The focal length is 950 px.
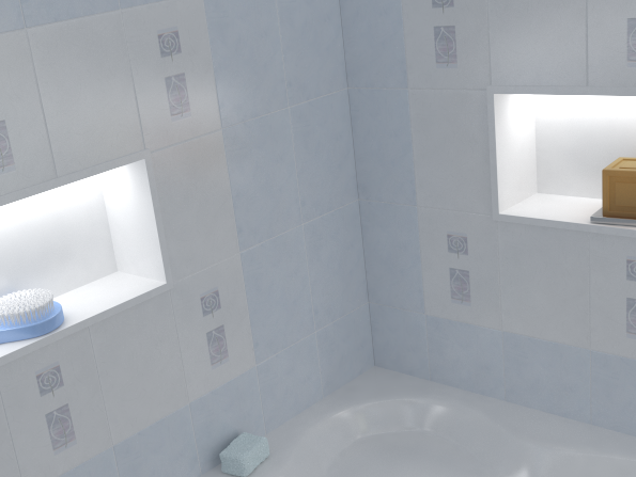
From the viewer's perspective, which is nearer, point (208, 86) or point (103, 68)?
point (103, 68)

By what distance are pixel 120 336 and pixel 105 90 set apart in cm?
58

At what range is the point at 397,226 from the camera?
2.79 meters

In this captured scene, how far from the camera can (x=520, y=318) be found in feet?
8.57

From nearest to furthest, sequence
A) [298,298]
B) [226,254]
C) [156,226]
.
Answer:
[156,226]
[226,254]
[298,298]

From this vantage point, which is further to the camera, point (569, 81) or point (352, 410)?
point (352, 410)

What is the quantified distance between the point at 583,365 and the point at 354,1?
1.15 metres

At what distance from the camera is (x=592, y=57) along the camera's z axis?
2260 millimetres

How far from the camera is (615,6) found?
2193 mm

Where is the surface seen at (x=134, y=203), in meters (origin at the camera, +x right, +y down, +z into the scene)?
(-0.45, -0.09, 2.30)

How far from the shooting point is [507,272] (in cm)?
259

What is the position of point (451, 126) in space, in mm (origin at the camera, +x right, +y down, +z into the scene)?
(350, -295, 2566)

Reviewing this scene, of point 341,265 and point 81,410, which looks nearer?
point 81,410

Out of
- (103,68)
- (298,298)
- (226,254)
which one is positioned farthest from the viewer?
(298,298)

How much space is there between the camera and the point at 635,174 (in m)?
2.32

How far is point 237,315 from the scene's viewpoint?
253cm

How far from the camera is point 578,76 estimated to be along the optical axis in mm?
2296

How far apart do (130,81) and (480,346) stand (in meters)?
1.24

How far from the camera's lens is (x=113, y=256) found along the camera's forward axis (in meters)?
2.43

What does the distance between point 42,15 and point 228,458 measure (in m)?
1.21

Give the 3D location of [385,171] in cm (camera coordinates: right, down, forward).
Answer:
(19, -19, 276)

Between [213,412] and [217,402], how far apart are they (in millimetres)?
28

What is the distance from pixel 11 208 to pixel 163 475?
0.78 metres
